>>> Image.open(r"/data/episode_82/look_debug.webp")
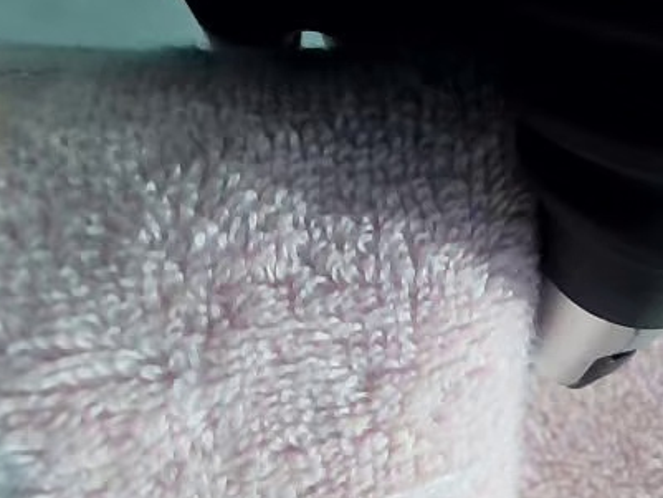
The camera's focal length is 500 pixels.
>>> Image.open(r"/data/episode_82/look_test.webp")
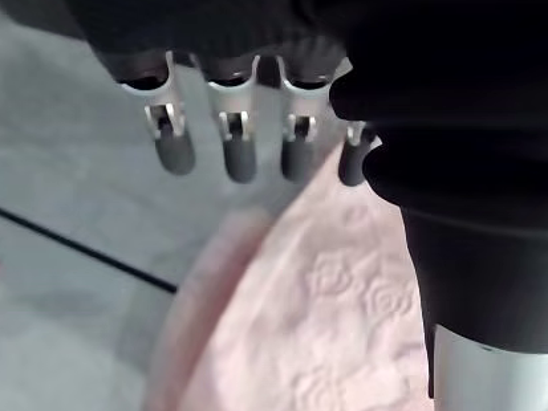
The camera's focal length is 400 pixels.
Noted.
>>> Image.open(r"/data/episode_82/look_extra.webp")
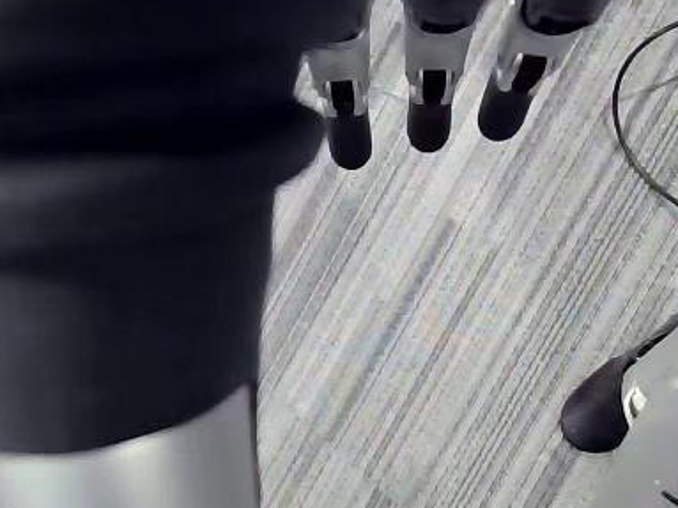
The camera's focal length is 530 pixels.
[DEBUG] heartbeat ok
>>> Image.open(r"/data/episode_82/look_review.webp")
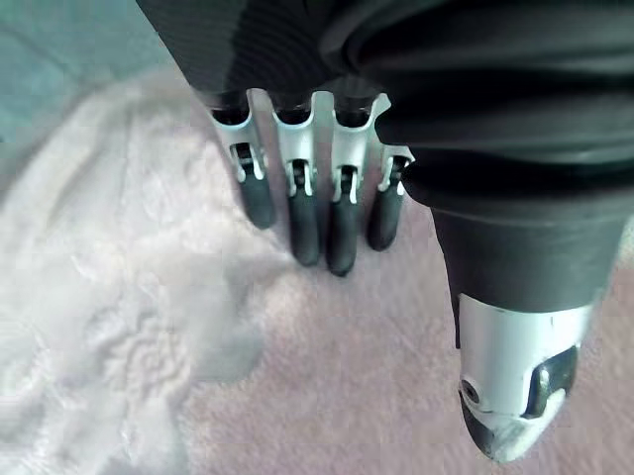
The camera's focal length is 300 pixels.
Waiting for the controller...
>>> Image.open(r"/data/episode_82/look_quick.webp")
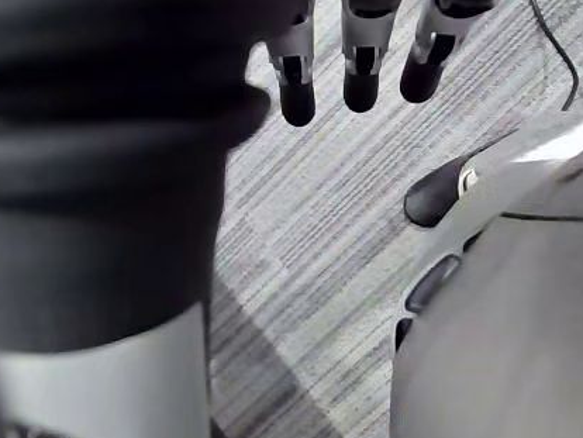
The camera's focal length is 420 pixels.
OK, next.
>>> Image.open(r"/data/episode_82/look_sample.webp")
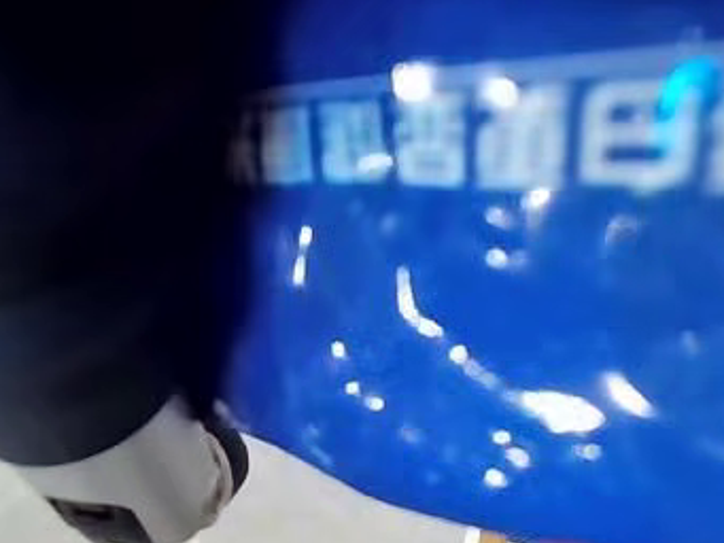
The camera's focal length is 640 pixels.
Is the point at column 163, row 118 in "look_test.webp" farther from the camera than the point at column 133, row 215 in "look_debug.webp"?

yes

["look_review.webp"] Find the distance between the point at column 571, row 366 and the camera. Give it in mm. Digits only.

62

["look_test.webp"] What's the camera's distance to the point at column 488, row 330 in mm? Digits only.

64

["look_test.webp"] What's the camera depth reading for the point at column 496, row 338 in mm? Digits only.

64

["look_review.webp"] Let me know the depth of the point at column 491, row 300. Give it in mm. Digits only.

60

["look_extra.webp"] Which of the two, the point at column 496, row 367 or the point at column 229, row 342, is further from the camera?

point at column 496, row 367

